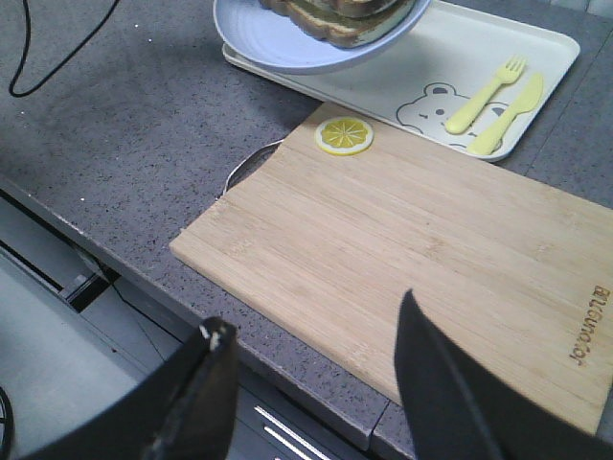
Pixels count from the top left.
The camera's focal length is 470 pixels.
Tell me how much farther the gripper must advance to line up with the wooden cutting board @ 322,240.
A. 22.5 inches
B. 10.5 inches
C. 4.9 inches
B.
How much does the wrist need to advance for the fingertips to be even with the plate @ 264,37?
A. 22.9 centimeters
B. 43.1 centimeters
B.
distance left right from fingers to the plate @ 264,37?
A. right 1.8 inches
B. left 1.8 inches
B.
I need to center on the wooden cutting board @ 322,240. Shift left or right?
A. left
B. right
B.
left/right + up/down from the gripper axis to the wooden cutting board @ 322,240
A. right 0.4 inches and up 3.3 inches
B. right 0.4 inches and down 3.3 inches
B.
